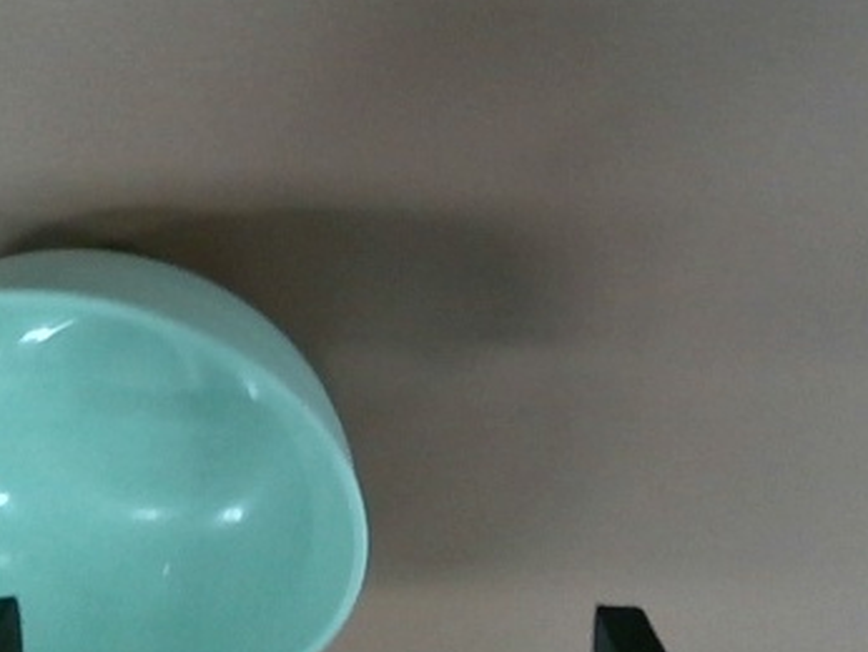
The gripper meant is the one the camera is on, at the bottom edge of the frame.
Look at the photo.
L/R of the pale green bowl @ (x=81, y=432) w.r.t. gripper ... left
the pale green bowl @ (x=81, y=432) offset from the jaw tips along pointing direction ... 10.7 cm
